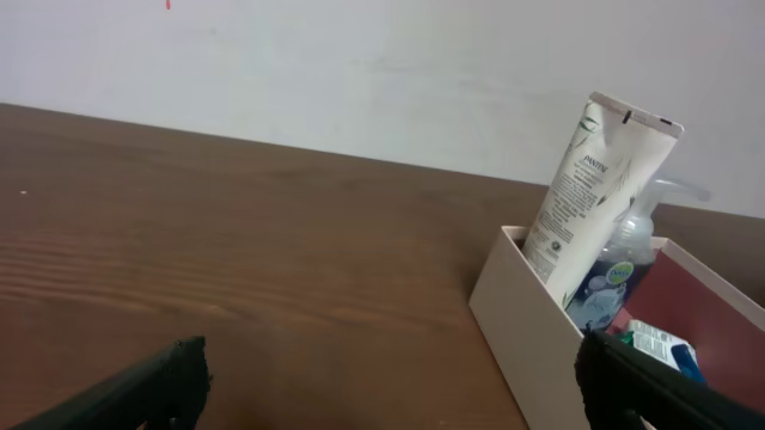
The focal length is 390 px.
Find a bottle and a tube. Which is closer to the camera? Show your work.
Bottle: at (625, 260), depth ≈ 31.2 cm
Tube: at (623, 141), depth ≈ 24.5 cm
Compare the depths: 24.5 < 31.2
Closer to the camera: tube
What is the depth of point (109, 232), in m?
0.35
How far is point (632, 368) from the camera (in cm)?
6.9
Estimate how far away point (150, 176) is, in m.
0.44
